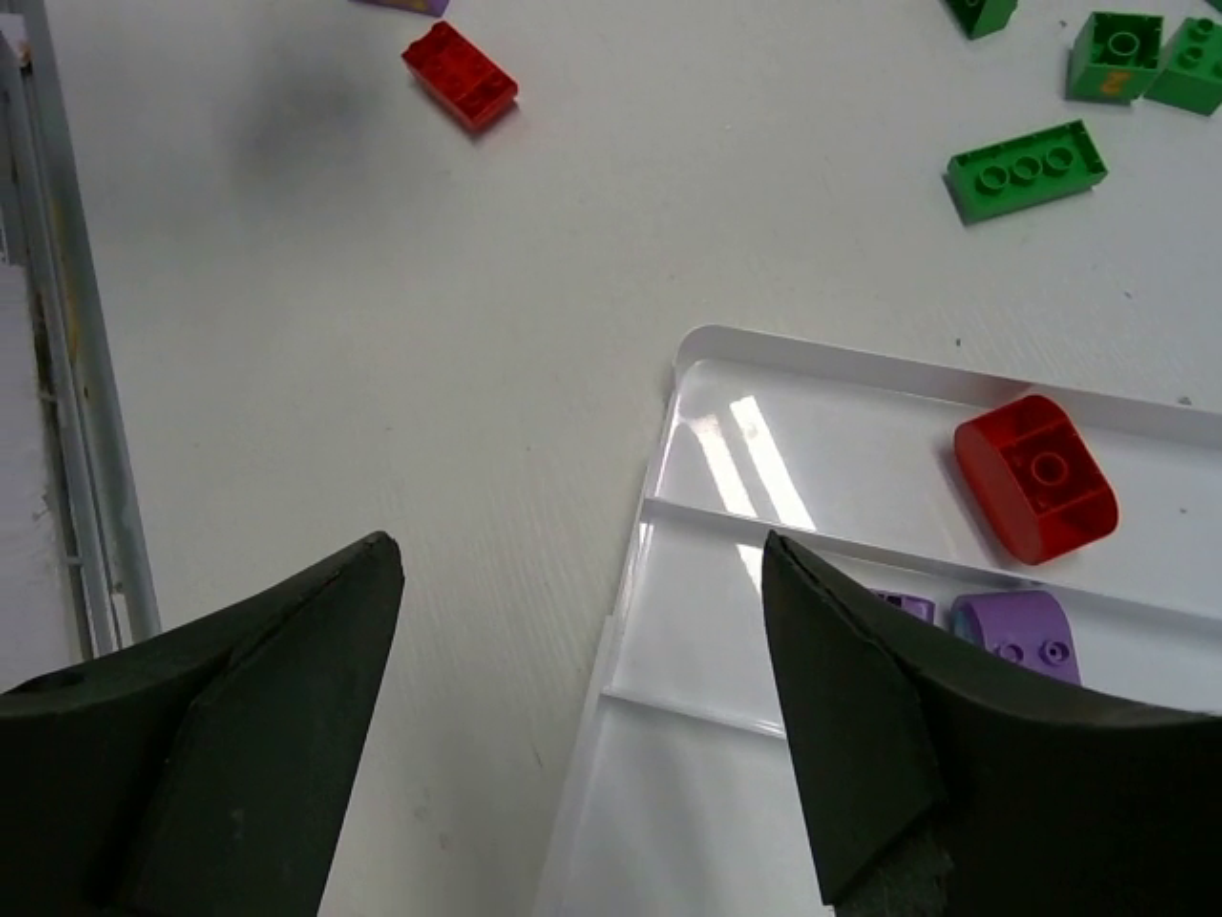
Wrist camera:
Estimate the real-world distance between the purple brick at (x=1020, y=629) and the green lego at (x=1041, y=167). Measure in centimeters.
Estimated: 22.1cm.
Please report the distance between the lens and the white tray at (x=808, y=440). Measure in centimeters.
Its depth is about 34.2cm.
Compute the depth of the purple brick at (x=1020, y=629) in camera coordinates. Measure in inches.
It's about 10.9in away.
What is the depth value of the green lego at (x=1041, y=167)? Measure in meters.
I'd estimate 0.350m.
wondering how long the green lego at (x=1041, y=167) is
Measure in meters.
Maybe 0.069m.
